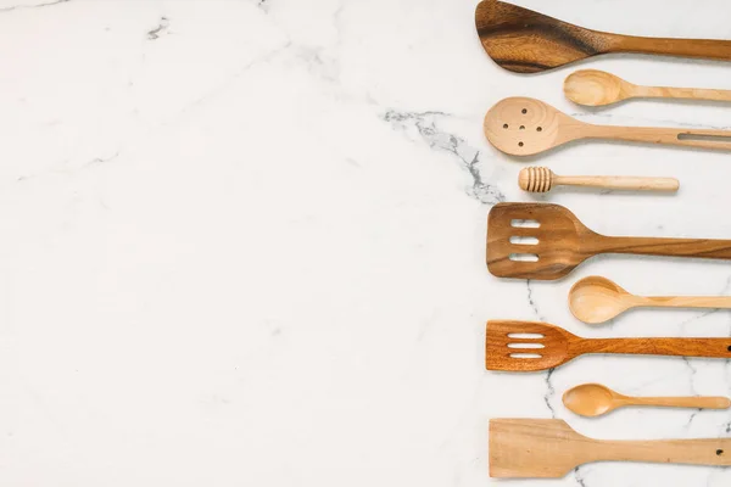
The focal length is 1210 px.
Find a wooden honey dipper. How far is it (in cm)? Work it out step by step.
Pixel: (607, 182)
Edges: (518, 178), (679, 184)
Size in the image = √((679 - 518)² + (184 - 178)²) = 161 px
Real size ≈ 15.8 cm
Distance = focal length · real size / size in the image = 1210 · 15.8 / 161 = 118.7 cm
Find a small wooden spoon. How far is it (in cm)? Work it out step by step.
Pixel: (614, 399)
Edges: (563, 399), (730, 403)
Size in the image = √((730 - 563)² + (403 - 399)²) = 167 px
Real size ≈ 16.7 cm
Distance = focal length · real size / size in the image = 1210 · 16.7 / 167 = 121.0 cm
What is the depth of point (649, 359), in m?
1.219
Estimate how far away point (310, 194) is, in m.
1.229
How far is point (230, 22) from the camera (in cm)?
123.2
